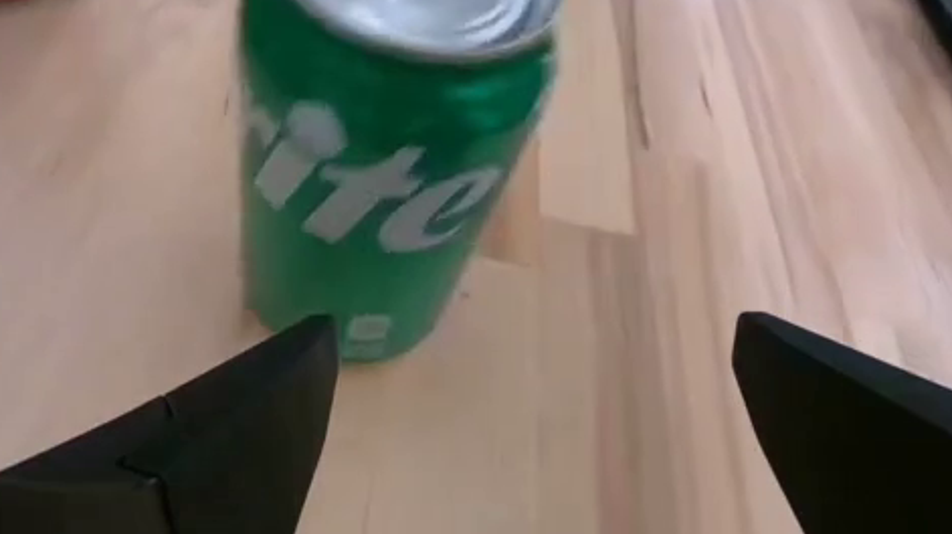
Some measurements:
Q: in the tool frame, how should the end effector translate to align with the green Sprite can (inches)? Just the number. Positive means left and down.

1.0, -1.3

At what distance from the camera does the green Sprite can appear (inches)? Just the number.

4.5

